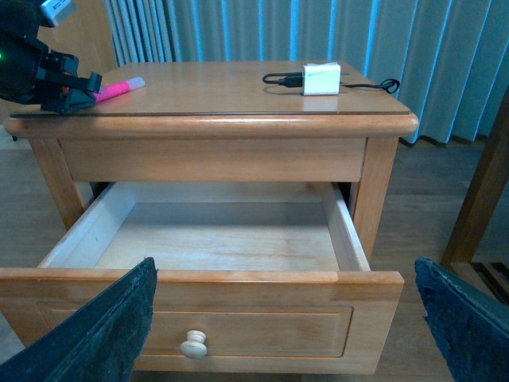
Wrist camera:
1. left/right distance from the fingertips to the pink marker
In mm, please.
200 millimetres left
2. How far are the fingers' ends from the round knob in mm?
228 millimetres
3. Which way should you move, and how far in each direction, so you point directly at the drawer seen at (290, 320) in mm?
24 millimetres right, 175 millimetres down
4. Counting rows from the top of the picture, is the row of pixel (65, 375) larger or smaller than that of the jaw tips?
larger
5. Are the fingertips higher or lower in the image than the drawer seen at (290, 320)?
higher
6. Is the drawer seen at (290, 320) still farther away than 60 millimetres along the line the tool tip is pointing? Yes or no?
yes
